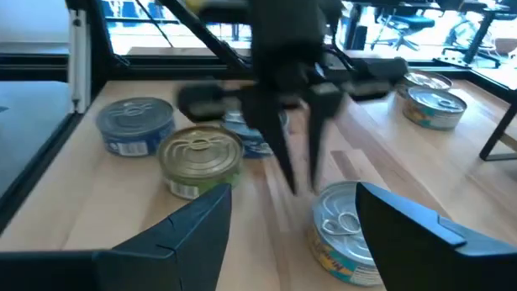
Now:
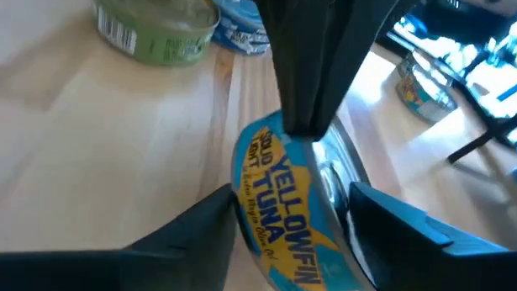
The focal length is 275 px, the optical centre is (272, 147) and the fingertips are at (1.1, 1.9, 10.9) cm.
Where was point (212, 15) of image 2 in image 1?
[237, 144]
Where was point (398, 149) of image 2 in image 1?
[426, 171]
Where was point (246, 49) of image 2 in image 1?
[269, 151]
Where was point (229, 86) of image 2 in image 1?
[267, 183]
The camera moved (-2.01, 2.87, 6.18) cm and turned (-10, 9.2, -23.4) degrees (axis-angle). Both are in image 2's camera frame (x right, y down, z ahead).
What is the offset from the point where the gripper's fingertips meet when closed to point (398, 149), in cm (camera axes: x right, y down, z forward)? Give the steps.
Match in image 1: (426, 171)
Lens distortion: small
Without the rotation = (426, 171) rotated by (10, -9.2, 23.4) degrees = (361, 170)
Shift in x = 361 - 398 = -37 px
Pixels from centre = 361 - 272 = 89 px
Depth = (focal length × move right - pixels from centre × move ahead) / shift = (275 × (-2.01) - 89 × 6.18) / (-37) = (-552.75 - 550.02) / (-37) = -1102.77 / (-37) = 29.8 cm
Right of the camera = (x - centre x) × depth / focal length = (398 - 272) × 29.8 / 275 = 13.7 cm
Down from the camera = (y - centre y) × depth / focal length = (149 - 147) × 29.8 / 275 = 0.2 cm
Offset = (right, down, depth) - fingertips = (13.7, 0.2, 29.8) - (1.1, 1.9, 10.9) = (12.6, -1.7, 18.9) cm
Would closing now pinch that exact spot? no
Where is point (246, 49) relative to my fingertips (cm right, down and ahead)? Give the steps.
Match in image 1: (269, 151)
Lens distortion: small
Without the rotation = (269, 151) rotated by (10, -9.2, 23.4) degrees = (234, 93)
Shift in y = 93 - 49 = 44 px
Pixels from centre = 93 - 147 = -54 px
Depth = (focal length × move down - pixels from centre × move ahead) / shift = (275 × 2.87 - (-54) × 6.18) / 44 = (789.25 - (-333.72)) / 44 = 1122.97 / 44 = 25.5 cm
Right of the camera = (x - centre x) × depth / focal length = (246 - 272) × 25.5 / 275 = -2.4 cm
Down from the camera = (y - centre y) × depth / focal length = (49 - 147) × 25.5 / 275 = -9.1 cm
Offset = (right, down, depth) - fingertips = (-2.4, -9.1, 25.5) - (1.1, 1.9, 10.9) = (-3.5, -11.0, 14.6) cm
Would closing now pinch that exact spot? no
